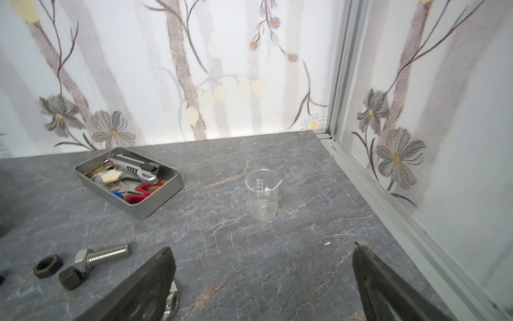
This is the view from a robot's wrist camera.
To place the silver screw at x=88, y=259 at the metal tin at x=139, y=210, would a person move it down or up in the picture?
up
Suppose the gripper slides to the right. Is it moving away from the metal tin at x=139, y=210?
yes
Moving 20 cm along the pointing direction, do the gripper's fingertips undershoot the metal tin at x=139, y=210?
no
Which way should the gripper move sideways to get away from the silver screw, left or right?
right
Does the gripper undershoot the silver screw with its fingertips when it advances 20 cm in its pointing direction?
no
